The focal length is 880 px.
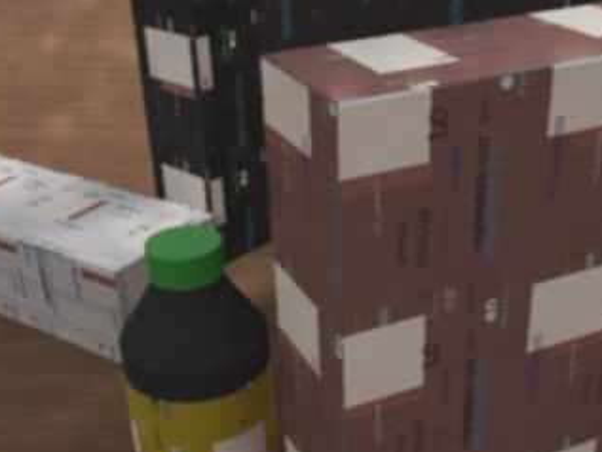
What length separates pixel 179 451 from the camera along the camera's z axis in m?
0.350

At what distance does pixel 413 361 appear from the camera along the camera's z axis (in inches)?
11.32

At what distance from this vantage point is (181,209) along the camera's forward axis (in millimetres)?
544

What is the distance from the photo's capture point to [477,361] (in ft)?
0.983

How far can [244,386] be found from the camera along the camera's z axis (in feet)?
1.133

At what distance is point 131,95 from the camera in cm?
97.0

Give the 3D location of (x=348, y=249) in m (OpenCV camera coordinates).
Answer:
(0.014, 0.007, 0.260)

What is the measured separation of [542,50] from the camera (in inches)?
10.98

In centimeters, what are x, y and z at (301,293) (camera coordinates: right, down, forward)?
(0.0, 2.3, 30.0)

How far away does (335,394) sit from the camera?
0.949 feet

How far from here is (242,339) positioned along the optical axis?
0.343 m
